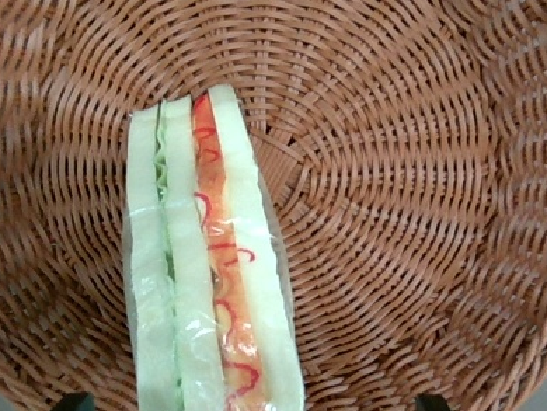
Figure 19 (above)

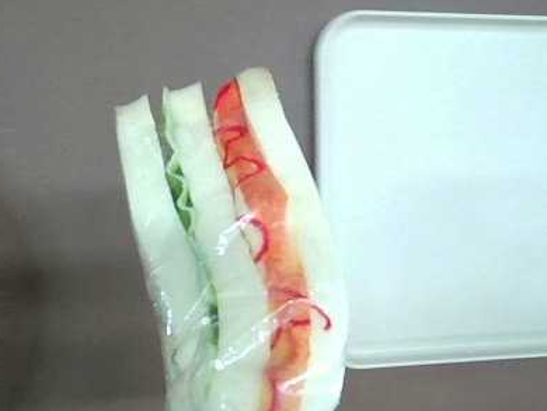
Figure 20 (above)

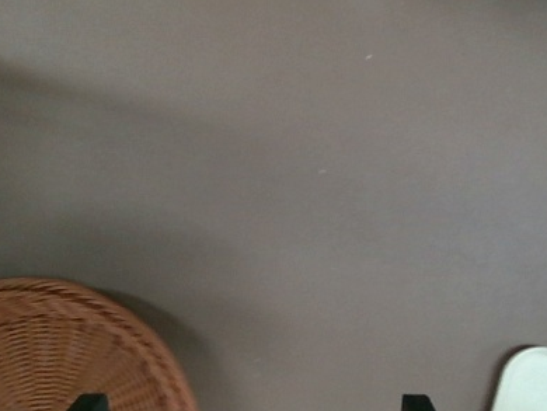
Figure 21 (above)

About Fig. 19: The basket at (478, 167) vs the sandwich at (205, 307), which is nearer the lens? The sandwich.
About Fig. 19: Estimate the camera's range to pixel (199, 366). 16.0 cm.
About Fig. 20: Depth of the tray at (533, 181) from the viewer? 42.2 cm.
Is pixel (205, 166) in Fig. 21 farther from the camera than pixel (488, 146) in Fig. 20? Yes.
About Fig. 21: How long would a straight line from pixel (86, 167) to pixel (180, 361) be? 19.8 cm.
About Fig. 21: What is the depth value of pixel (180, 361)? 49.9 cm.
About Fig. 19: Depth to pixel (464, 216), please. 25.2 cm.
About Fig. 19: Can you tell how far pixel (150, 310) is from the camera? 17.4 cm.
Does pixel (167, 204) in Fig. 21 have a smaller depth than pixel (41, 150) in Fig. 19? No.
